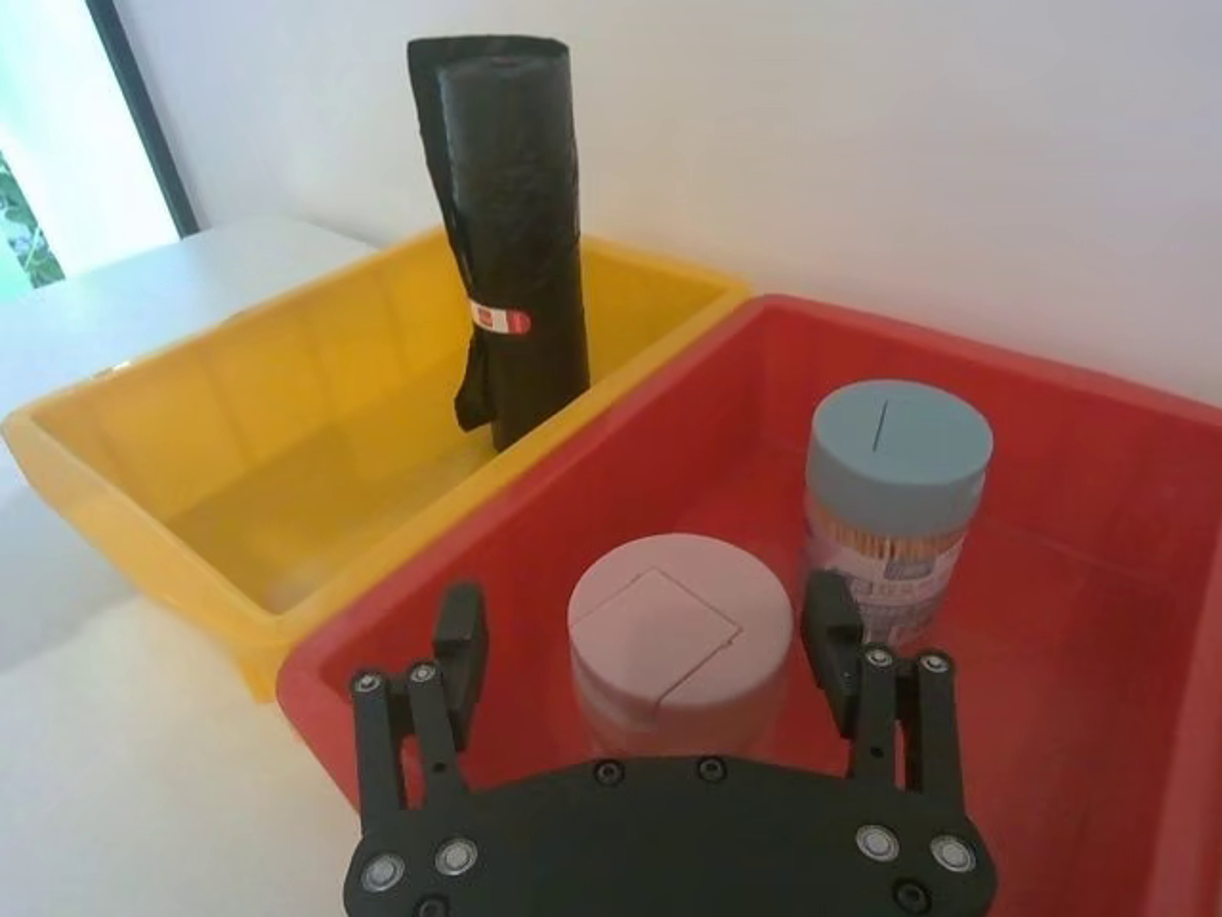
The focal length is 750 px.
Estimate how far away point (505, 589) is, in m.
0.223
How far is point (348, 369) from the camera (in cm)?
36.6
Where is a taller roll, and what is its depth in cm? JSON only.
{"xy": [493, 94], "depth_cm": 24.1}
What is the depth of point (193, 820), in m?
0.217
